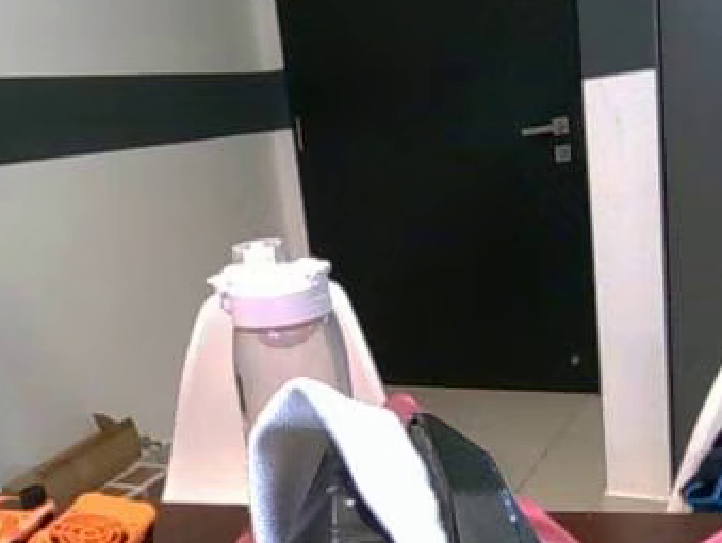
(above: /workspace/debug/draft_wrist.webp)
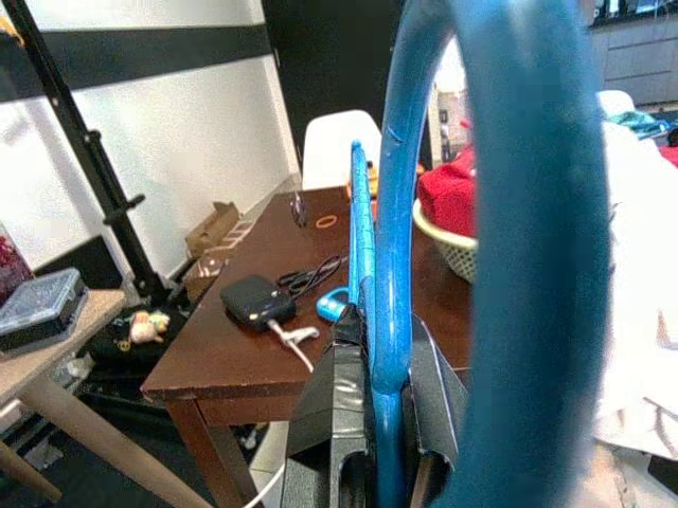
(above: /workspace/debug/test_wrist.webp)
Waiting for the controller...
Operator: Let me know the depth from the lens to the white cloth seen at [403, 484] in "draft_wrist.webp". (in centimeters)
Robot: Close to 8.4 centimetres.
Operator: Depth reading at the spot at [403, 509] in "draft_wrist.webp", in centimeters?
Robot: Somewhere near 8.1 centimetres.
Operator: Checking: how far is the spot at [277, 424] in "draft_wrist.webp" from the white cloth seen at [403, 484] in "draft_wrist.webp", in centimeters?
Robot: I get 2.0 centimetres.
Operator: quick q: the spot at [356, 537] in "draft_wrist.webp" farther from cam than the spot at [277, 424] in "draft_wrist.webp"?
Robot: No
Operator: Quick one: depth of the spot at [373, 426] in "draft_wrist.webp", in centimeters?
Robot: Close to 9.3 centimetres.
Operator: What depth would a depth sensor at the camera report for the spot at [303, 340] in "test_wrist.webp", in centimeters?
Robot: Looks like 52.0 centimetres.
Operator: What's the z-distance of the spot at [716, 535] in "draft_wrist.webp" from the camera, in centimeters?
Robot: Approximately 55.7 centimetres.
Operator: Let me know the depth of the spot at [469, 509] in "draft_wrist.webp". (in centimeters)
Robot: Roughly 8.0 centimetres.
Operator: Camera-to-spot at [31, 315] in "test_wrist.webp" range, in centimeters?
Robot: Around 59.8 centimetres.
